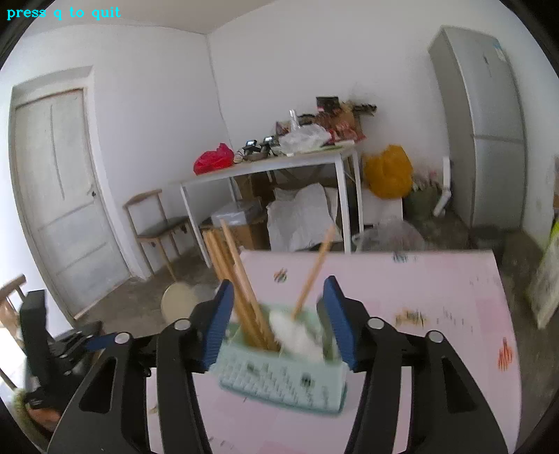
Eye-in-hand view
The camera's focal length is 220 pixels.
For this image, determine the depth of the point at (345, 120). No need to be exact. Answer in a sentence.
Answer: The camera sees the point at (345, 120) at a depth of 5 feet.
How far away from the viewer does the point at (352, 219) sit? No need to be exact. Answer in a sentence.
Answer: The distance from the camera to the point at (352, 219) is 6 feet.
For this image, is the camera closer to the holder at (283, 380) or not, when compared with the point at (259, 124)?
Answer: yes
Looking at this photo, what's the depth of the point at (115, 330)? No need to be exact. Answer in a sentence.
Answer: Seen from the camera, the point at (115, 330) lies at a depth of 3 feet.
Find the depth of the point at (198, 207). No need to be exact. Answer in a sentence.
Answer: Measured from the camera, the point at (198, 207) is 7 feet away.
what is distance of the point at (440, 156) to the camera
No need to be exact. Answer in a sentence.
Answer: The distance between the lens and the point at (440, 156) is 5 feet.
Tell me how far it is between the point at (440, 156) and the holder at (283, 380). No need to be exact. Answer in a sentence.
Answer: A straight line from the point at (440, 156) to the holder at (283, 380) would be 7 feet long.
